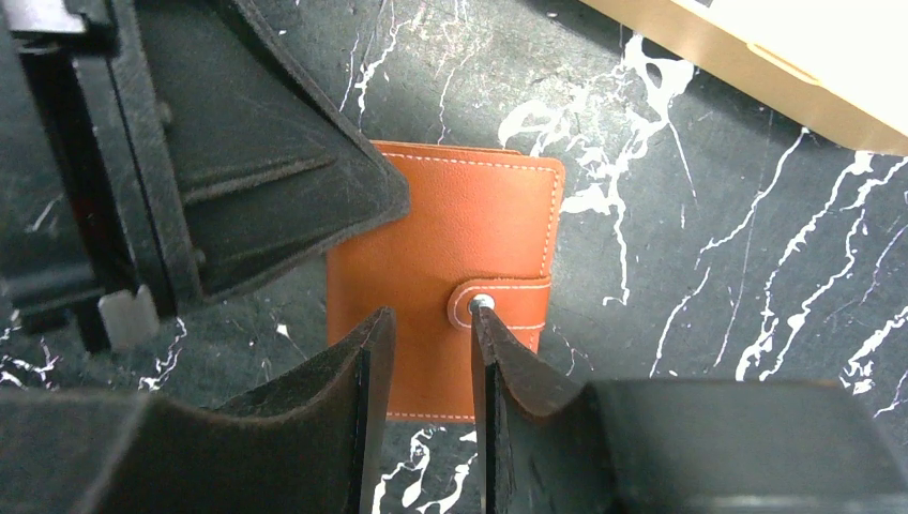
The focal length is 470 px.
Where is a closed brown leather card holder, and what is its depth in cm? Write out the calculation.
Pixel: (450, 237)
Endpoints: (327, 268), (549, 297)
Size in pixels = √((549 - 327)² + (297 - 268)²) = 224 px
True size ≈ 8.1 cm
Depth = focal length · true size / size in pixels = 470 · 8.1 / 224 = 17.0 cm
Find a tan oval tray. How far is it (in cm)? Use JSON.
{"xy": [750, 64], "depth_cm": 13.7}
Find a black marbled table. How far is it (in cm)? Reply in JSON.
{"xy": [664, 269], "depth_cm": 19.0}
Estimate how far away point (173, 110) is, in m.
0.093
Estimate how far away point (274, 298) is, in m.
0.183
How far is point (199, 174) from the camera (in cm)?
9.9
